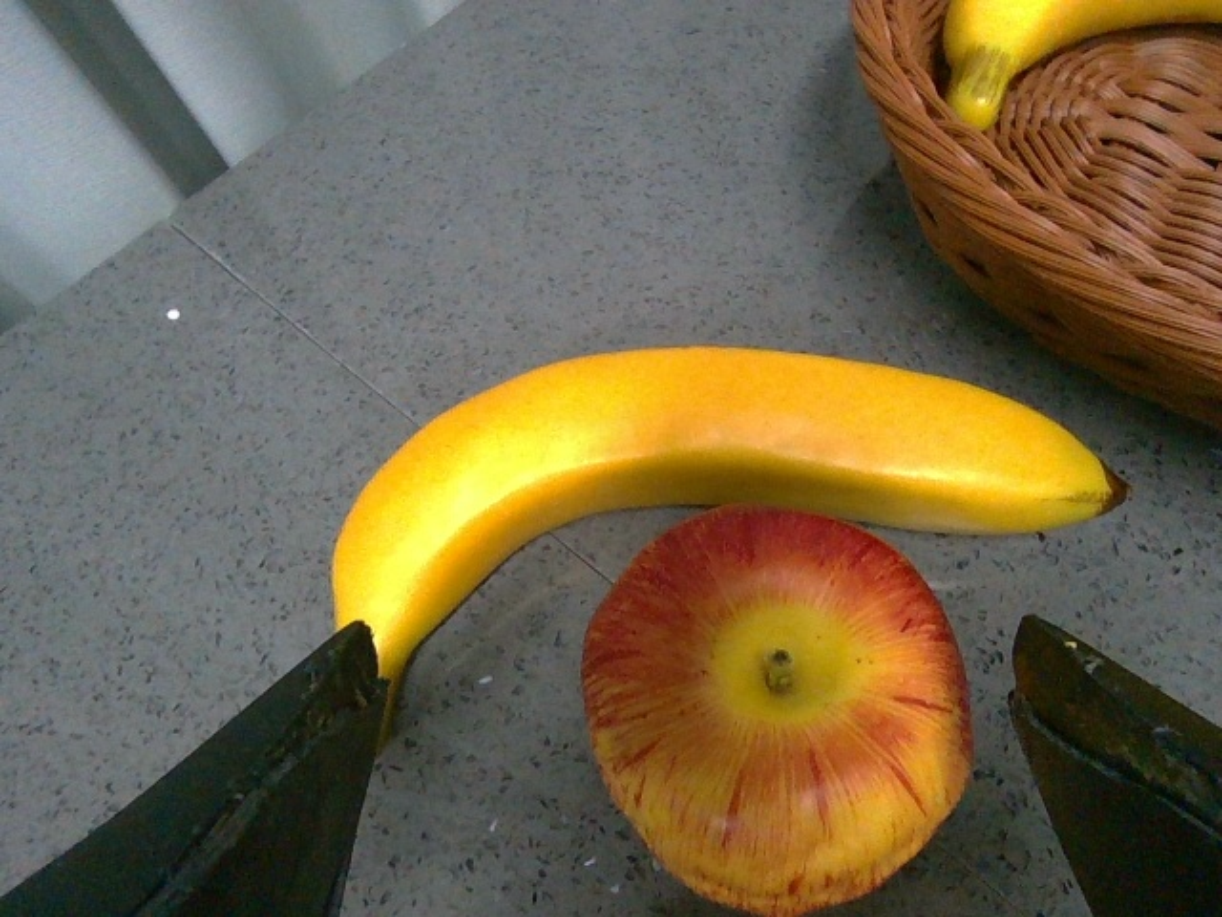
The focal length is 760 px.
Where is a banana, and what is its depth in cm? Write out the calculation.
Position in the image: (673, 425)
Edge pixels: (332, 567), (998, 395)
Size in the image = sqrt((998 - 332)^2 + (567 - 395)^2) = 688 px
Actual size: about 16.3 cm
Depth = focal length * actual size / size in the image = 760 * 16.3 / 688 = 18.0 cm
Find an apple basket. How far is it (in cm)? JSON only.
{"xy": [1003, 201], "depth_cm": 16.2}
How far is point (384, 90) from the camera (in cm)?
32.9
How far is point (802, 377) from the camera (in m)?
0.181
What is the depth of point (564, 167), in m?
0.285
